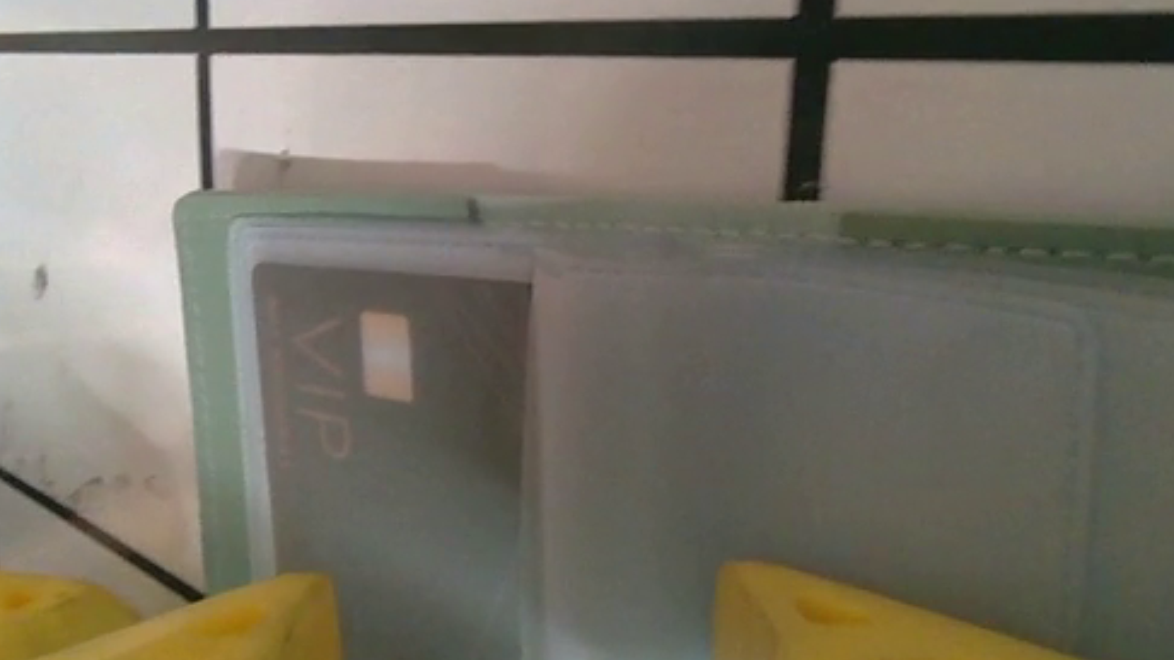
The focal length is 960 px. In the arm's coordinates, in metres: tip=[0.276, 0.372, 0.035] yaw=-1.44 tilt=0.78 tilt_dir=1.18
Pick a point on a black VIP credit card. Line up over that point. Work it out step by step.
Black VIP credit card: at (392, 371)
Spot straight below the gripper: (628, 559)
Error right in the picture ≈ -0.037 m
Error up in the picture ≈ 0.017 m
Picture right, in the arm's axes = (cos(yaw), sin(yaw)) = (cos(-1.44), sin(-1.44)) = (0.130, -0.991)
Picture up, in the arm's axes = (-sin(yaw), cos(yaw)) = (0.991, 0.130)
Move = error right × picture right + error up × picture up = -0.037 × (0.130, -0.991) + 0.017 × (0.991, 0.130) = (0.012, 0.039) m
New position = tip + move = (0.276, 0.372) + (0.012, 0.039) = (0.288, 0.411) m
Length of the move = √(0.012² + 0.039²) = 0.041 m
Lined up to begin with (within 0.02 m)? 0.041 ≥ 0.02, so no
